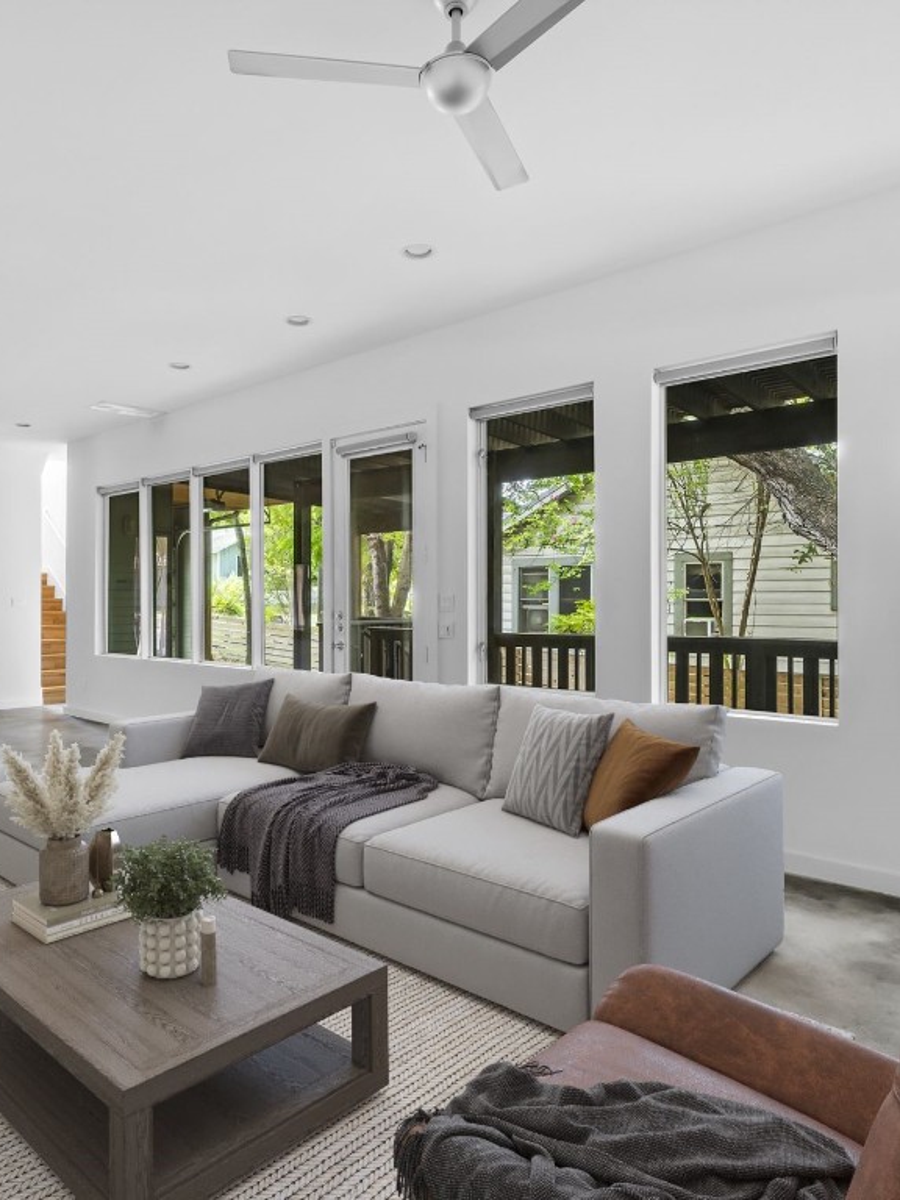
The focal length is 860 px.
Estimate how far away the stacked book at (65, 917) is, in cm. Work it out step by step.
Endpoints: (11, 910), (130, 916)
Real size ≈ 31.7 cm
Size in the image = √((130 - 11)² + (916 - 910)²) = 119 px
Distance = focal length · real size / size in the image = 860 · 31.7 / 119 = 229.1 cm
